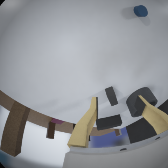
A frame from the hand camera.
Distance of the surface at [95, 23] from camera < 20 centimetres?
yes

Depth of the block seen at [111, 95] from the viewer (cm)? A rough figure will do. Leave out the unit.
15

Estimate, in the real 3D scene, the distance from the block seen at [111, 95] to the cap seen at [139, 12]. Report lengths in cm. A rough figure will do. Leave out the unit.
16

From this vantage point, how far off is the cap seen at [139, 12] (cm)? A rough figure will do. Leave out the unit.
5

